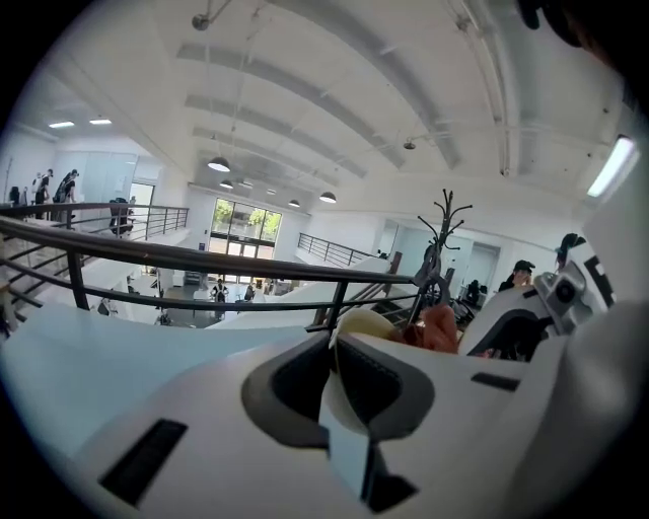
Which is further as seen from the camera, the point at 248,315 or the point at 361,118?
the point at 361,118

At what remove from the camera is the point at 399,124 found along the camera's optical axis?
2.325m

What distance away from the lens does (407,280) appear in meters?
1.382

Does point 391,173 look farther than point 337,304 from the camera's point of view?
Yes

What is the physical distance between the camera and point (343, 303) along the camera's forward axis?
1004 mm

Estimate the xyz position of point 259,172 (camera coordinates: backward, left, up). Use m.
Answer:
(-5.770, 2.931, 3.693)

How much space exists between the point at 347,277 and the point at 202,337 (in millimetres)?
769

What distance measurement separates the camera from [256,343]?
19.84 inches

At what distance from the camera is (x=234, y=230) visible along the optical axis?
6.840 meters

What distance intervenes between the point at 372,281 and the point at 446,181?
3.811m

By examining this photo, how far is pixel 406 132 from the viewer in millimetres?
2470

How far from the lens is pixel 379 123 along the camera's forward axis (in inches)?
99.49

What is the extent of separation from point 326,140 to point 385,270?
12.820ft

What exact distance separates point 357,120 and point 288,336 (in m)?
4.021

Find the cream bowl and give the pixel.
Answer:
(362, 326)

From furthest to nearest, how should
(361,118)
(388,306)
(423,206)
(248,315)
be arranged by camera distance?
(388,306) > (423,206) > (361,118) > (248,315)

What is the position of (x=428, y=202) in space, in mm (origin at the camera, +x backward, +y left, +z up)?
(-3359, -2550, 1436)

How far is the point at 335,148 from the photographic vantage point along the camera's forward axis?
392.8cm
